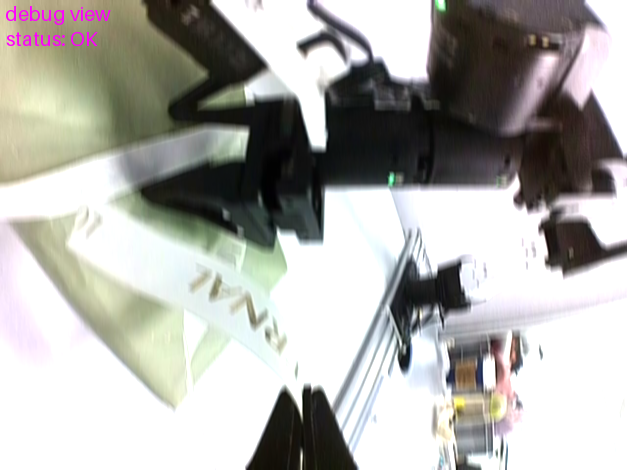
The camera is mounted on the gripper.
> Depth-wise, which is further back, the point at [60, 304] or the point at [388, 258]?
the point at [388, 258]
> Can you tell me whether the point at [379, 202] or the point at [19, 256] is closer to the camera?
the point at [19, 256]
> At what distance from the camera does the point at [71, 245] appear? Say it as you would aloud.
five inches
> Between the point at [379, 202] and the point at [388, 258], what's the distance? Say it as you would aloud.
four inches
